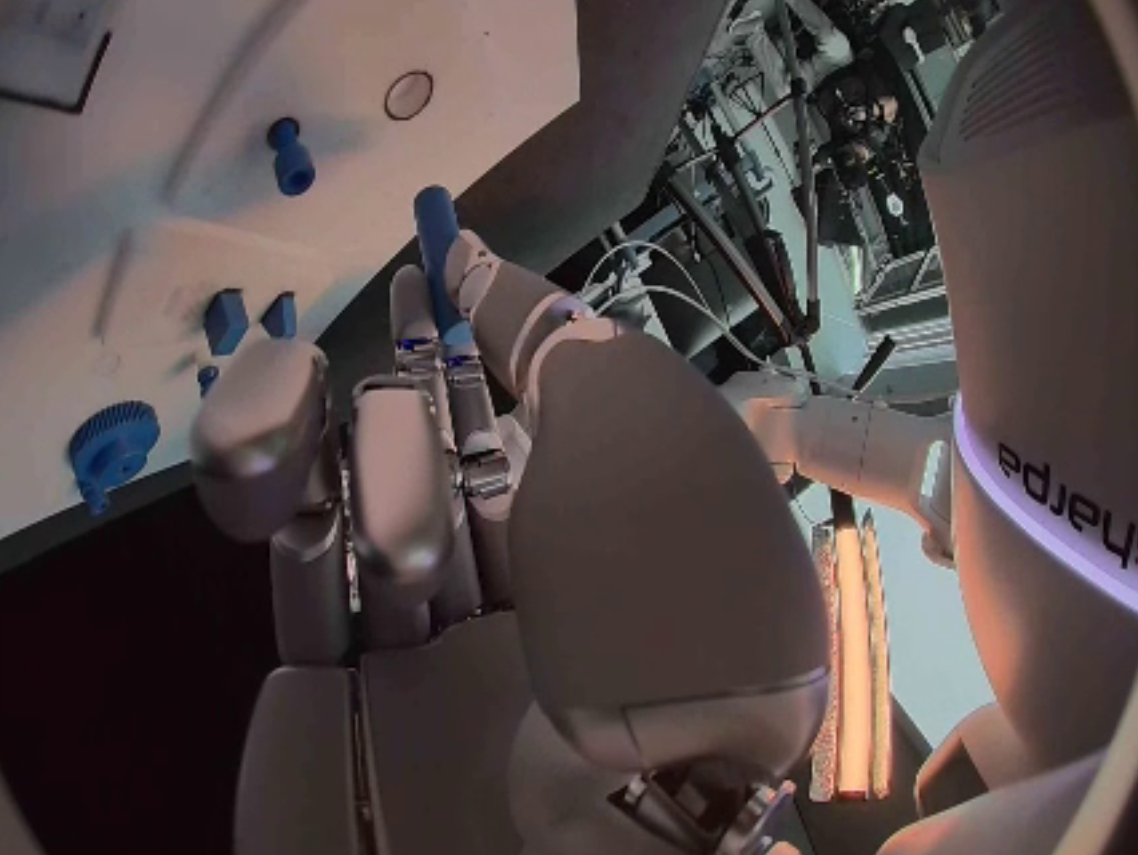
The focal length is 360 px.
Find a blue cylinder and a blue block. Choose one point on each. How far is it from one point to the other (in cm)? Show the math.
Blue cylinder: pixel (292, 164), depth ≈ 8.9 cm
Blue block: pixel (225, 316), depth ≈ 12.7 cm
Difference across the image ≈ 7.3 cm
Depth difference = 12.7 - 8.9 = 3.8 cm
Straight-line distance = √(difference across the image² + depth difference²) = √(7.3² + 3.8²) = 8.2 cm
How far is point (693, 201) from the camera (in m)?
0.547
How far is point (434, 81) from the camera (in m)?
0.124
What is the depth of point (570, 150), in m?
0.274
